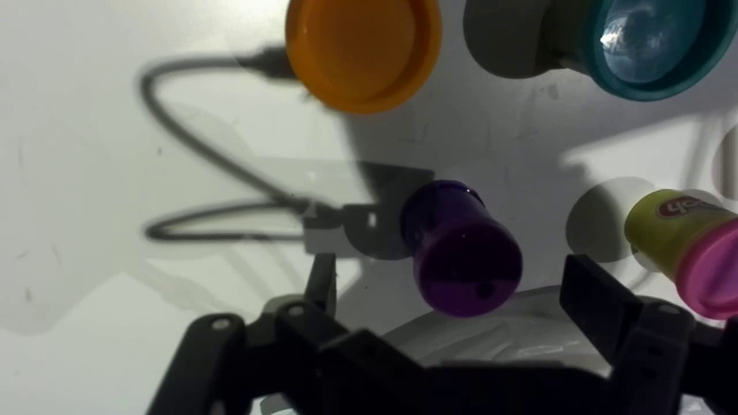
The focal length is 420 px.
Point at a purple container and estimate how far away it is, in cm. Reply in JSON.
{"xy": [467, 267], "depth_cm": 17.5}
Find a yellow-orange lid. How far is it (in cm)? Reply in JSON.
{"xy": [362, 42], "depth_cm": 14.1}
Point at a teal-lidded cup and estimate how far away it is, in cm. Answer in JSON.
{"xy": [647, 45], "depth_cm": 14.8}
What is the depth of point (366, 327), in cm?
25.3
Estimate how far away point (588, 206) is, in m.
0.230
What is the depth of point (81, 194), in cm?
20.9
